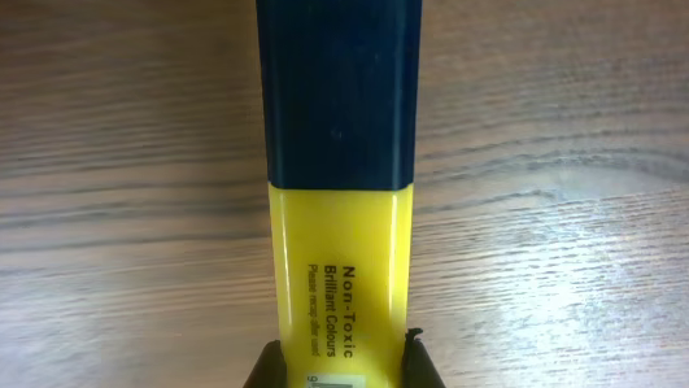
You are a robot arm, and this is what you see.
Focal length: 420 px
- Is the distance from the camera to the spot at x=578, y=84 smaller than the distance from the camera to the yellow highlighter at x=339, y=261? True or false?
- false
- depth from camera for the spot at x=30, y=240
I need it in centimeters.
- 14.9 cm
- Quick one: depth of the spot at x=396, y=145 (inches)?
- 2.6 in
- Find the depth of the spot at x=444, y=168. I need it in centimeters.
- 13.6 cm
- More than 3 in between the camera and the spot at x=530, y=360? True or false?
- true
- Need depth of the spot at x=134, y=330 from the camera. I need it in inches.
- 6.4 in
